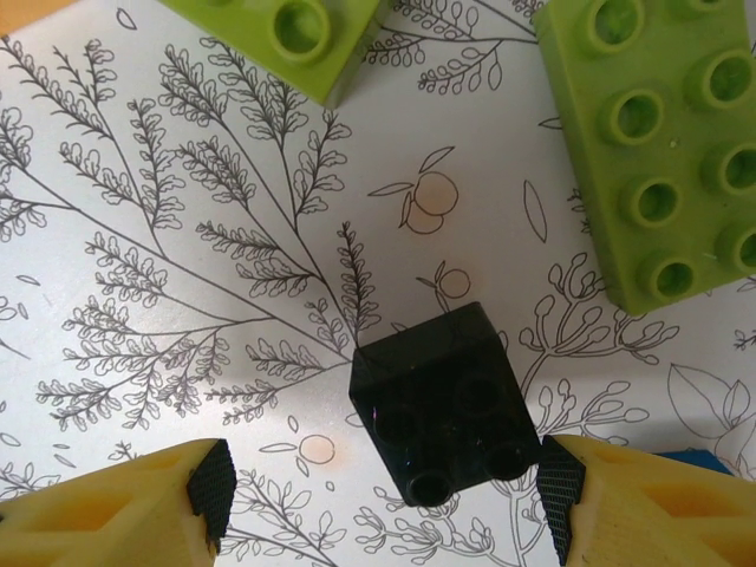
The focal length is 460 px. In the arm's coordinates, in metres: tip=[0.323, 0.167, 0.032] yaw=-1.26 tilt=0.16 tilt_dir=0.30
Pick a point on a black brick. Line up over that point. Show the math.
Black brick: at (443, 403)
Spot straight below the gripper: (387, 455)
Error right in the image: about 0.011 m
Error up in the image: about 0.011 m
Image right, in the arm's axes = (cos(yaw), sin(yaw)) = (cos(-1.26), sin(-1.26)) = (0.306, -0.952)
Image up, in the arm's axes = (-sin(yaw), cos(yaw)) = (0.952, 0.306)
Move = error right * image right + error up * image up = 0.011 * (0.306, -0.952) + 0.011 * (0.952, 0.306) = (0.014, -0.007) m
Target = tip + move = (0.323, 0.167) + (0.014, -0.007) = (0.337, 0.160) m
Distance to move = sqrt(0.014^2 + (-0.007)^2) = 0.016 m
Lined up to begin with (within 0.02 m)? 0.016 < 0.02, so yes
